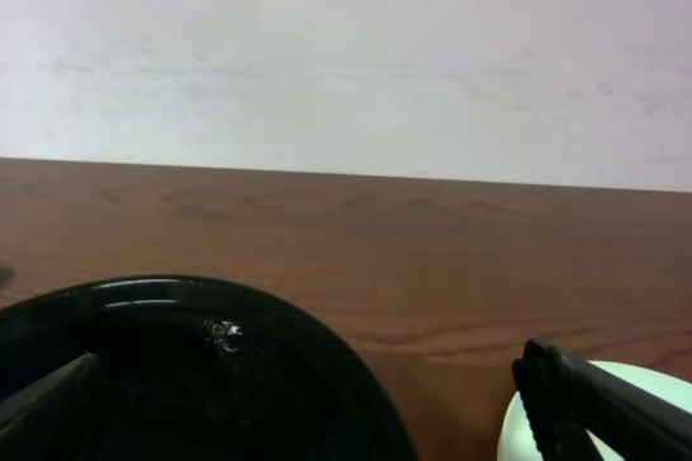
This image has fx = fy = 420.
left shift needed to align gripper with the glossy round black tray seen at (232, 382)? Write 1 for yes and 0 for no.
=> 1
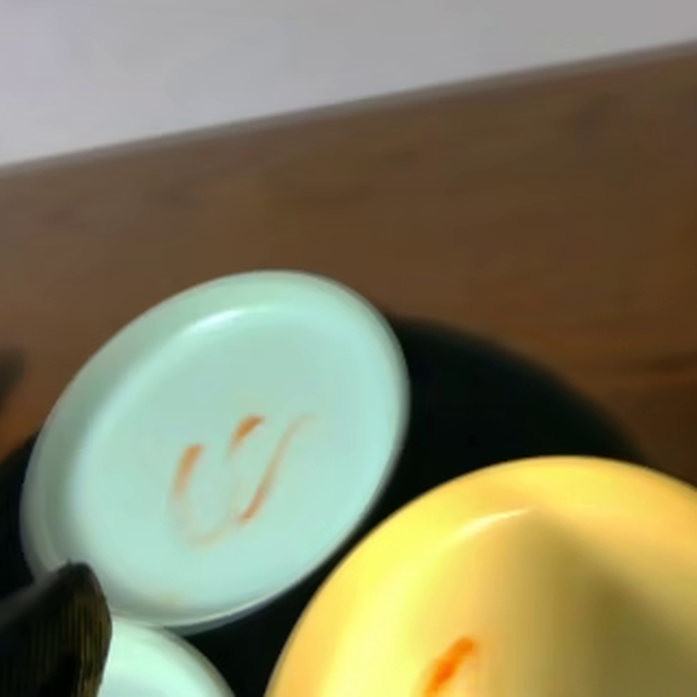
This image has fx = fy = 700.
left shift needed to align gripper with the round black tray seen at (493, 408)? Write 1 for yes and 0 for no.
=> 0
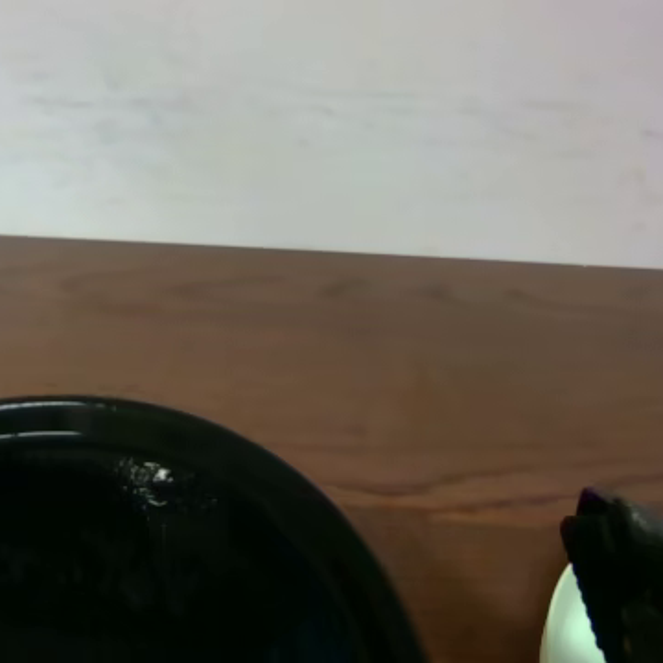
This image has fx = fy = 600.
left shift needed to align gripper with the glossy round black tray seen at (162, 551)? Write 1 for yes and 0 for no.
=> 1
